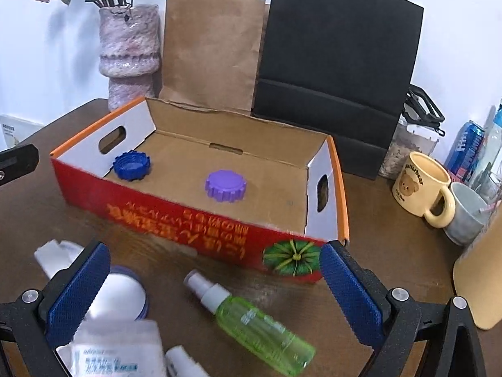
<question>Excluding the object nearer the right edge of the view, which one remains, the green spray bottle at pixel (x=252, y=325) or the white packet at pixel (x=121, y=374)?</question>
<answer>the white packet</answer>
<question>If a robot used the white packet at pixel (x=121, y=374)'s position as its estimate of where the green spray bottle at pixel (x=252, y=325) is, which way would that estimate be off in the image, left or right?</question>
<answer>left</answer>
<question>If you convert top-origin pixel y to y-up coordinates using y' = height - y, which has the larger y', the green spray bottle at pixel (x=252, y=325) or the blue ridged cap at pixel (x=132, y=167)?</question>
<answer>the blue ridged cap</answer>
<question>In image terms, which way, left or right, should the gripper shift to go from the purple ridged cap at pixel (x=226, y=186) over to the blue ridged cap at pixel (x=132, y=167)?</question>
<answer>left</answer>
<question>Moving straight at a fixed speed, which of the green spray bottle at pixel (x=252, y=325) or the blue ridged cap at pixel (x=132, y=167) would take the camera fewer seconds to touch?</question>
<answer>the green spray bottle</answer>
